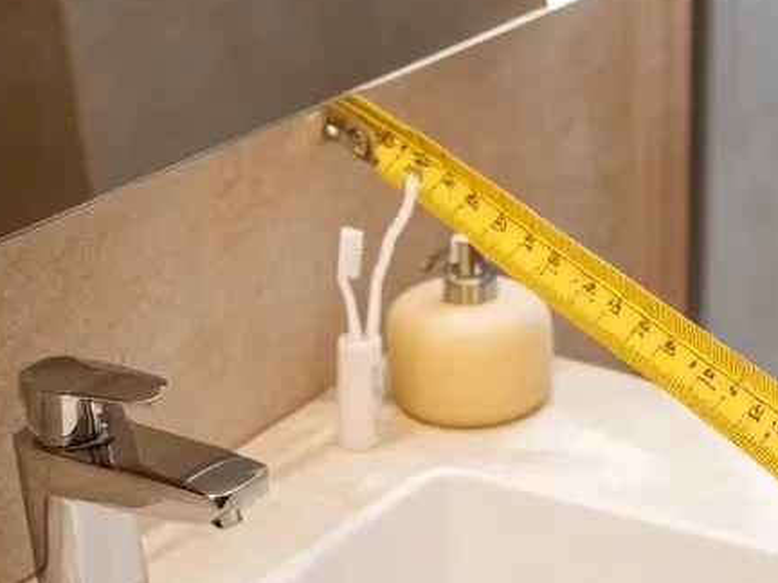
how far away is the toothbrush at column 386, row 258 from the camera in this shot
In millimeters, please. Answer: The camera is 1926 millimeters from the toothbrush at column 386, row 258.
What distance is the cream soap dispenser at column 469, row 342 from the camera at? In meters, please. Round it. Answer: Around 1.93 meters.
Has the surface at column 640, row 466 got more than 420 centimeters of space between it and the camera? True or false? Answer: false
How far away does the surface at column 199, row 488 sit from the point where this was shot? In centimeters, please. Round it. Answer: Around 166 centimeters.
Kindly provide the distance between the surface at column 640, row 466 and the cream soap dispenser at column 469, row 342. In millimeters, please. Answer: It's about 133 millimeters.
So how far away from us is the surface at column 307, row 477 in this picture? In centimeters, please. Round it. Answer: Approximately 190 centimeters.
